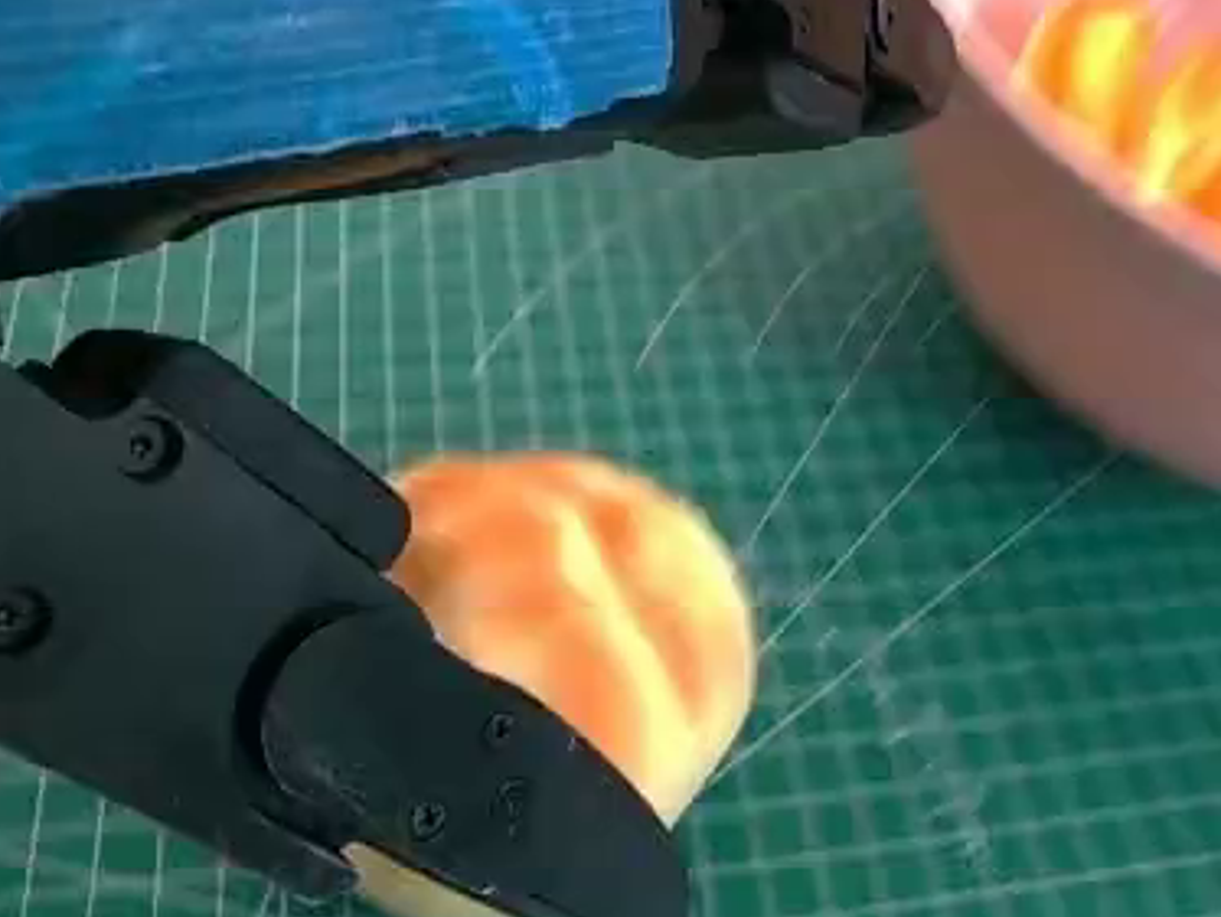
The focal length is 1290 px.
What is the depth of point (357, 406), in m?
0.26
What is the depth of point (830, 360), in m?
0.29
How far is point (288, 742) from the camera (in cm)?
8.4
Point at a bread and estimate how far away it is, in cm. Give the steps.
Pixel: (572, 579)
Endpoints: (428, 463), (743, 717)
Apparent size = sqrt((743 - 428)**2 + (717 - 463)**2) = 405 px
Actual size ~ 6.5 cm
Distance from the camera = focal length * actual size / apparent size = 1290 * 6.5 / 405 = 20.7 cm
